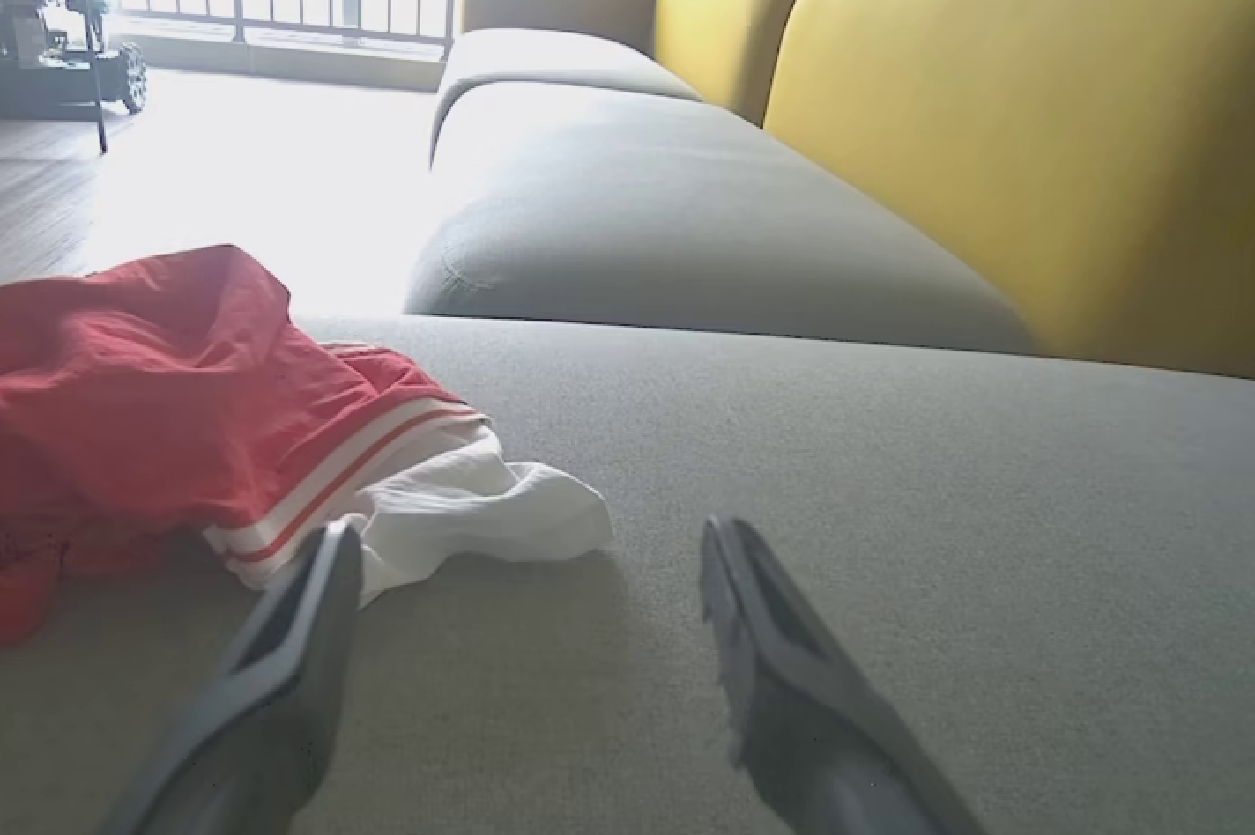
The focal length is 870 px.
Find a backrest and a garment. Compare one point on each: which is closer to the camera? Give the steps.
Backrest: at (1210, 120), depth: about 65.4 cm
Garment: at (106, 411), depth: about 26.1 cm
Compare the depths: 26.1 < 65.4
Answer: garment
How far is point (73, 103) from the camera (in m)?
2.558
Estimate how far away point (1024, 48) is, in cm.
87.2
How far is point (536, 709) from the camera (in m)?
0.262
